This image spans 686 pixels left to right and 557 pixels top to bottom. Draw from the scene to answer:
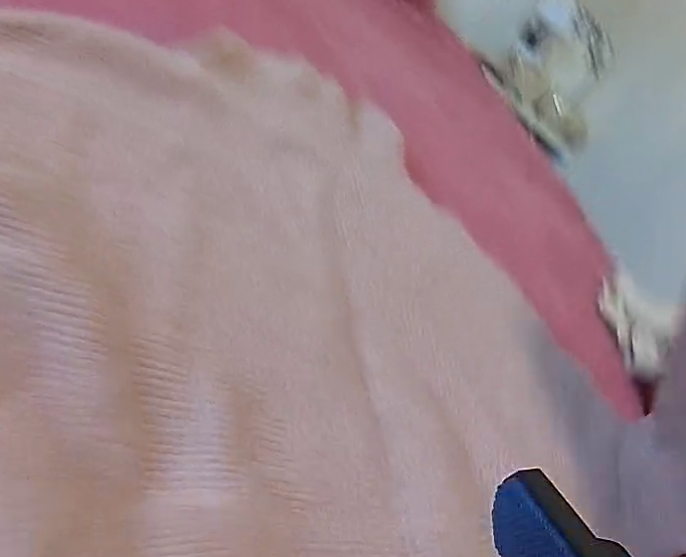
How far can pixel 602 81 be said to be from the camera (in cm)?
214.0

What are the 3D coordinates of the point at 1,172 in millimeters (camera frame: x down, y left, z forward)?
(-41, 126, 203)

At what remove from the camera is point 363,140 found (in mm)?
462

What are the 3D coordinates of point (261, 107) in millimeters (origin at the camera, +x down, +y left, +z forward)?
(-111, 51, 387)

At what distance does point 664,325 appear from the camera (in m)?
0.57

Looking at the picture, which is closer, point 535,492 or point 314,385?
point 535,492

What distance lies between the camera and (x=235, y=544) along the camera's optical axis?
0.559 feet

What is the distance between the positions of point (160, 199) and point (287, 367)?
9.1 cm

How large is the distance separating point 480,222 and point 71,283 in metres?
0.41

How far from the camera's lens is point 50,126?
238 millimetres

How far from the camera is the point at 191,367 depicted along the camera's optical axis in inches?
8.21

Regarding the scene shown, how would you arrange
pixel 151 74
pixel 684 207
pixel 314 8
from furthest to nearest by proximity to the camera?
pixel 684 207, pixel 314 8, pixel 151 74

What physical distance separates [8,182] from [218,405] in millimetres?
113

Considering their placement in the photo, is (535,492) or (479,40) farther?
(479,40)

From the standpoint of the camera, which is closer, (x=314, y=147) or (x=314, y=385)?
(x=314, y=385)

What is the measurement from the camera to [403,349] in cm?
30.6

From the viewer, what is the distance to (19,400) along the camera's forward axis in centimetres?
15.5

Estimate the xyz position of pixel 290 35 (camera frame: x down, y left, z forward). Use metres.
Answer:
(-0.227, 0.043, 0.546)

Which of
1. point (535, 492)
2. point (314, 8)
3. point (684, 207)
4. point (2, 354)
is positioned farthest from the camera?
point (684, 207)

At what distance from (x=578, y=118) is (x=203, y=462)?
2.29 metres

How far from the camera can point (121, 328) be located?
0.652 ft

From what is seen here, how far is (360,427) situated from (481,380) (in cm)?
11.7

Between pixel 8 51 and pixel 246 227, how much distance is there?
14.7cm
